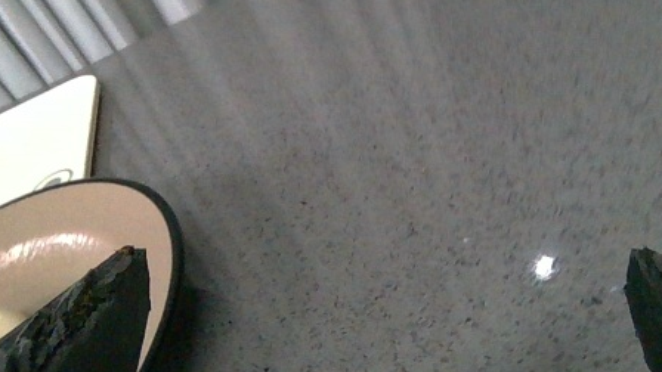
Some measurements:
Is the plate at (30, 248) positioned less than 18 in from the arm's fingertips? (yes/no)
Yes.
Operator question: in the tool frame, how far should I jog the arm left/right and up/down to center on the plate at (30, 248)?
Left 6.8 in, down 5.7 in.
